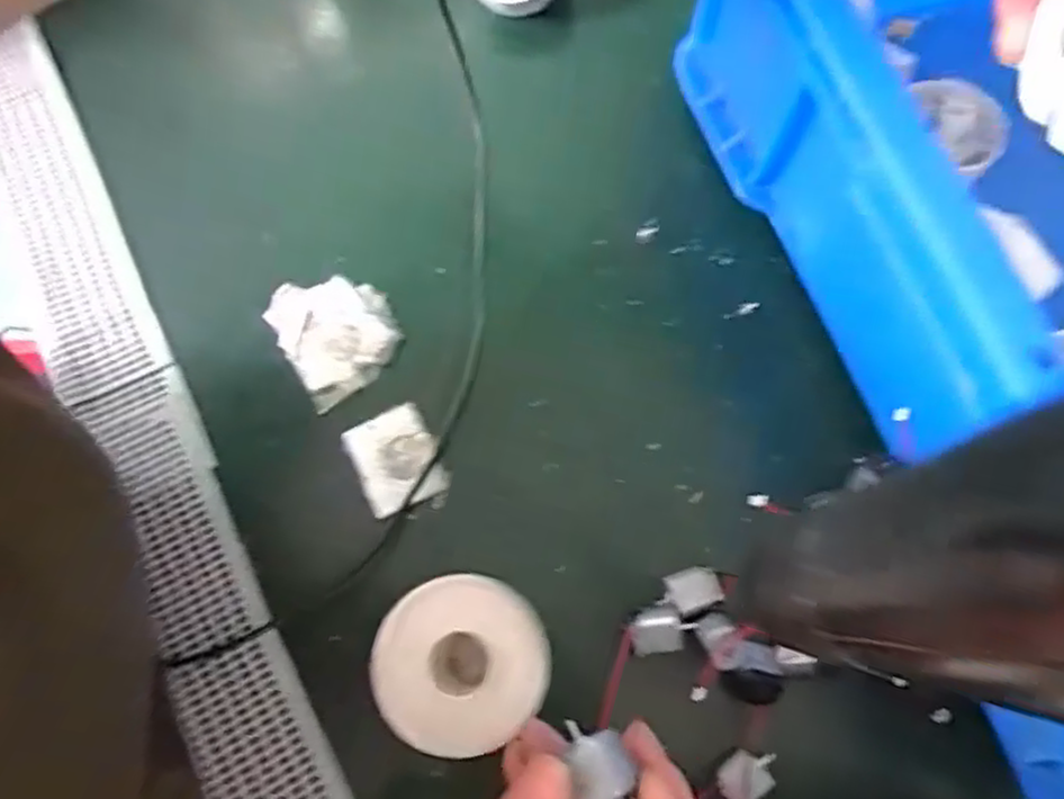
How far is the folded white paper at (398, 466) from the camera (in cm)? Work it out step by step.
Endpoints: (378, 414), (416, 504)
Real size ≈ 4.7 cm
Size in the image = √((416 − 378)² + (504 − 414)²) = 98 px
Focal length ≈ 800 px
Depth = focal length × real size ÷ size in the image = 800 × 4.7 ÷ 98 = 38.4 cm
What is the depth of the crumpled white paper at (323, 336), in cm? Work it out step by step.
Endpoints: (284, 283), (351, 396)
Real size ≈ 6.5 cm
Size in the image = √((351 − 284)² + (396 − 283)²) = 131 px
Depth = focal length × real size ÷ size in the image = 800 × 6.5 ÷ 131 = 39.7 cm
